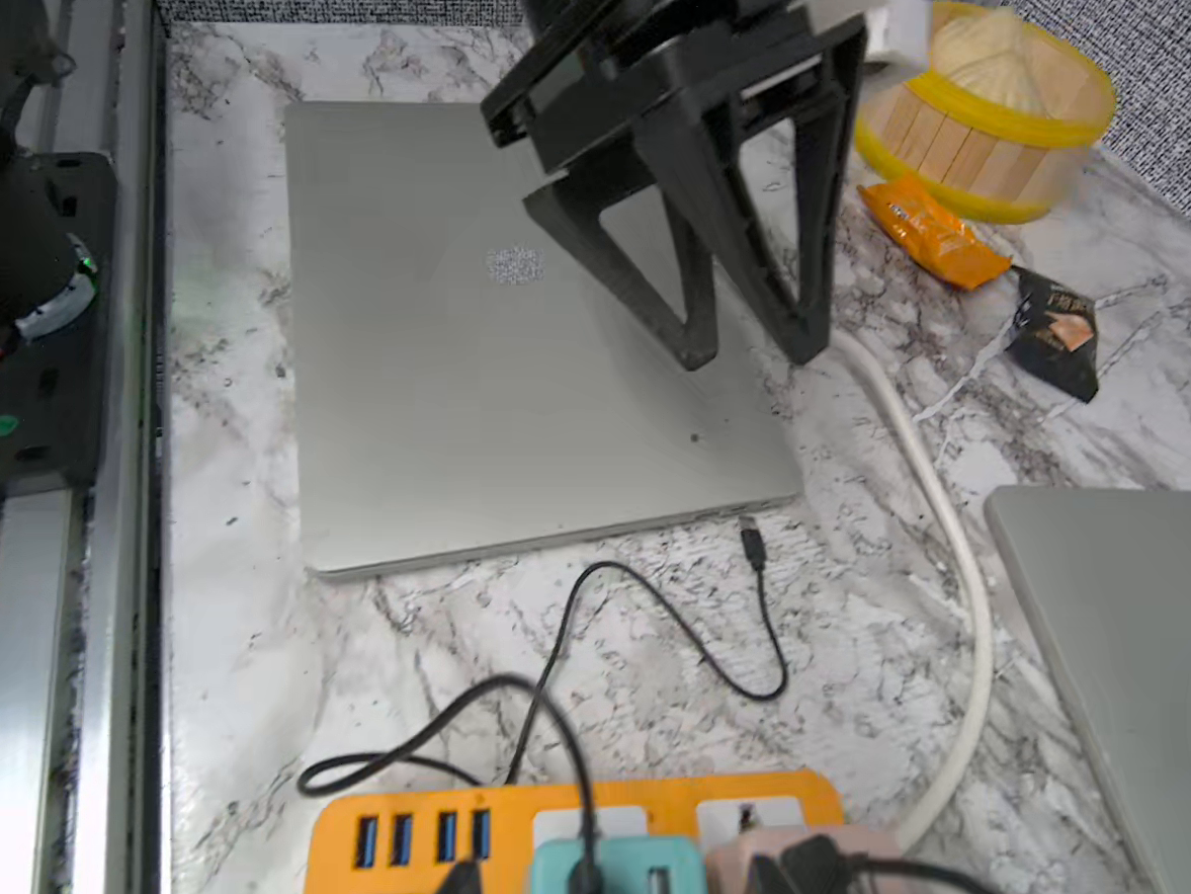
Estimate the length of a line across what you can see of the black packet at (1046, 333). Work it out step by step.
Physical span ≈ 4.8 cm
Edge pixels: (1013, 331), (1097, 337)
Apparent span = sqrt((1097 - 1013)^2 + (337 - 331)^2) = 84 px
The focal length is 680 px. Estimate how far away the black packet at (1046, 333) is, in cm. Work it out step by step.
Depth = focal length * physical span / apparent span = 680 * 4.8 / 84 = 38.9 cm
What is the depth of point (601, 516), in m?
0.287
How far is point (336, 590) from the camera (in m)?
0.262
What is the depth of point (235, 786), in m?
0.221
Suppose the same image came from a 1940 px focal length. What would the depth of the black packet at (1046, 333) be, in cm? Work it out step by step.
Depth = focal length * physical span / apparent span = 1940 * 4.8 / 84 = 110.9 cm
